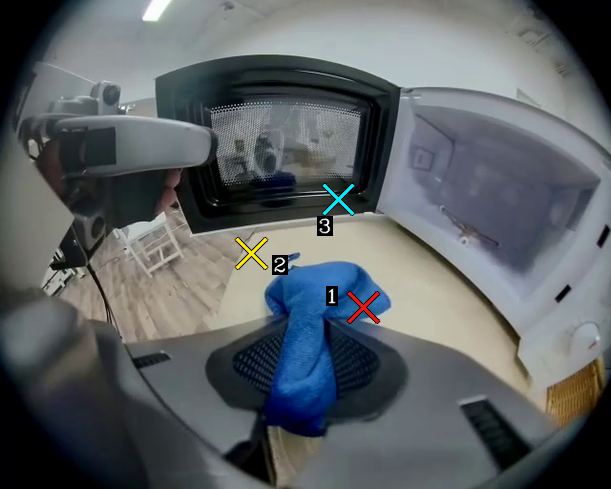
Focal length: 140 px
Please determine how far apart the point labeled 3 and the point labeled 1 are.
about 188 millimeters
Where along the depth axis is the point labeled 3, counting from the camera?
about 240 millimeters
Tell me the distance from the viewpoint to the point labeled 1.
about 102 millimeters
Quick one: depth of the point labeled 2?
about 197 millimeters
